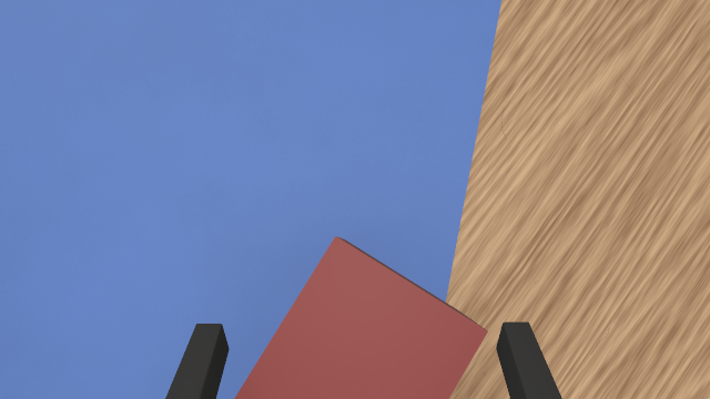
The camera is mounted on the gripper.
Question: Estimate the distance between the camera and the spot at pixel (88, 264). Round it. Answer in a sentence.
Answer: Measured from the camera, the spot at pixel (88, 264) is 6 inches away.

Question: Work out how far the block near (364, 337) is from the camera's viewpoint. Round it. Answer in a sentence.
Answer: The block near (364, 337) appears at a camera distance of 4 inches.

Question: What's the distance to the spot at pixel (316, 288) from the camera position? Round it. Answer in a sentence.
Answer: The distance from the camera to the spot at pixel (316, 288) comes out to 4 inches.

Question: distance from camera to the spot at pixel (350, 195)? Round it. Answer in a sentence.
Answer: The spot at pixel (350, 195) sits 6 inches from the camera.

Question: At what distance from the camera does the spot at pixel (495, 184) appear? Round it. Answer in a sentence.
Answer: The camera sees the spot at pixel (495, 184) at a depth of 6 inches.

